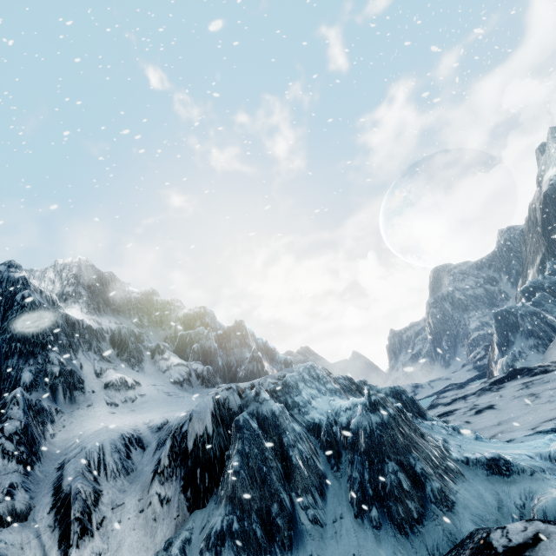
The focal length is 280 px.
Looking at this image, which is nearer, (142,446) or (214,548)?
(214,548)

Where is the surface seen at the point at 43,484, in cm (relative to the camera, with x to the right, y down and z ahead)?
(-696, 613, 827)

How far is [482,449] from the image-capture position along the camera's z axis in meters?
7.93

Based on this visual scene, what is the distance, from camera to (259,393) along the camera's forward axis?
31.9 ft

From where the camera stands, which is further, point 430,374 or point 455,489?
point 430,374

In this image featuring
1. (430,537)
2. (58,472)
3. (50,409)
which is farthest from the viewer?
(50,409)

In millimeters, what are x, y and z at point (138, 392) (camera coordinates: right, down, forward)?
(-9106, 7461, 18156)

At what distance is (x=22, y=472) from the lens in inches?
324

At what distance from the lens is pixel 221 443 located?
27.6 feet

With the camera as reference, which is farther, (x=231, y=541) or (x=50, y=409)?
(x=50, y=409)

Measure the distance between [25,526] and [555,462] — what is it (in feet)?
41.8

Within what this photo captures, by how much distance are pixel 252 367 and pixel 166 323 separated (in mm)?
14528

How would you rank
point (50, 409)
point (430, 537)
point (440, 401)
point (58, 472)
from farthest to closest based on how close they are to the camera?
point (440, 401) > point (50, 409) > point (58, 472) > point (430, 537)

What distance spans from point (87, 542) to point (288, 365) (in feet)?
78.3

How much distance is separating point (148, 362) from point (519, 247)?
9160cm

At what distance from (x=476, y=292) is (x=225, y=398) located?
288 feet

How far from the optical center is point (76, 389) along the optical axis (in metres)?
16.0

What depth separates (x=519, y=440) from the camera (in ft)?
32.7

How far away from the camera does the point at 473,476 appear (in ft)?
21.5

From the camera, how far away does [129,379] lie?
61.4 ft

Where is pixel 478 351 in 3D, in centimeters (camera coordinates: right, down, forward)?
(4232, 1551, 5875)

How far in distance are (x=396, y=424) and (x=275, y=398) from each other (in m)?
4.29

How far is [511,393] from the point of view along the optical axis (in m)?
20.0
